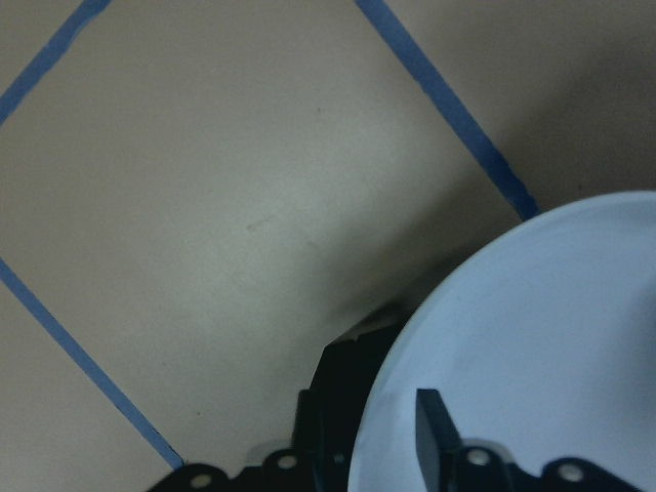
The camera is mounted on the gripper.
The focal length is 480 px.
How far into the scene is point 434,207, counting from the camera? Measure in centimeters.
around 22.0 cm
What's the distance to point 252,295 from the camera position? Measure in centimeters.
around 24.4 cm
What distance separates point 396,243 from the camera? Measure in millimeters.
around 227 mm
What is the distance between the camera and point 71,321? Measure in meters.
around 0.264 m
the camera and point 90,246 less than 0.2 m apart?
no
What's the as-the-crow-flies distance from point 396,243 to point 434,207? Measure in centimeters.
around 2.4 cm
